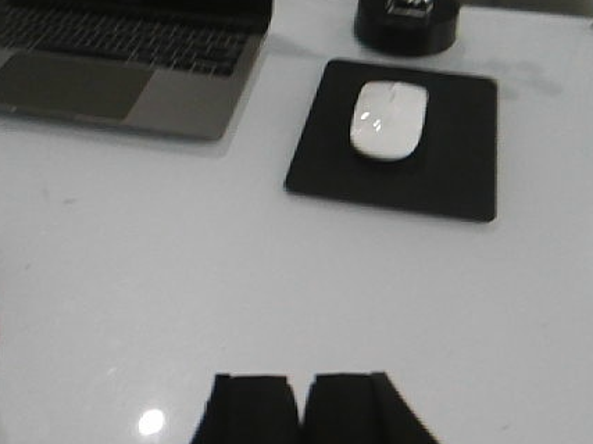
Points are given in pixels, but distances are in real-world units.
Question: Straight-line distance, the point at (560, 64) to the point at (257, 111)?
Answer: Approx. 12.4 inches.

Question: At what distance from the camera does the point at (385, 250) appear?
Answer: Approx. 19.3 inches.

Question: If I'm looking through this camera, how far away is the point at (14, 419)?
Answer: Approx. 14.9 inches.

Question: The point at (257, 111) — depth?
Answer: Approx. 24.4 inches.

